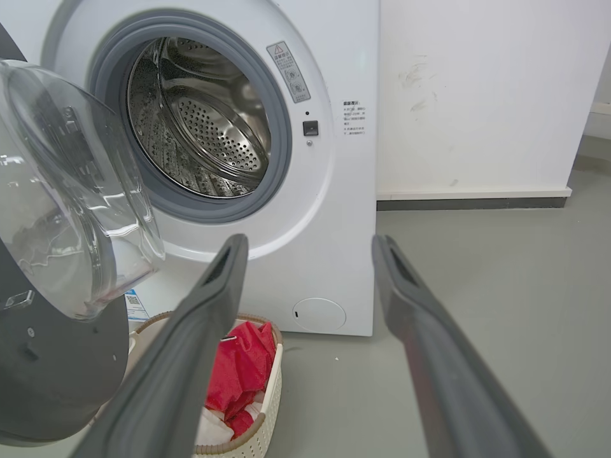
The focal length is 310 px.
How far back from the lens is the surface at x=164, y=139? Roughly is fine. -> I'd say 81 centimetres.
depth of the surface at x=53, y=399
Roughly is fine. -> I'd say 24 centimetres.
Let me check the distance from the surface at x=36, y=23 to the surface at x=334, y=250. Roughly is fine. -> Somewhere around 58 centimetres.
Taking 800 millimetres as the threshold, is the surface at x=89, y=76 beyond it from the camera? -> No.
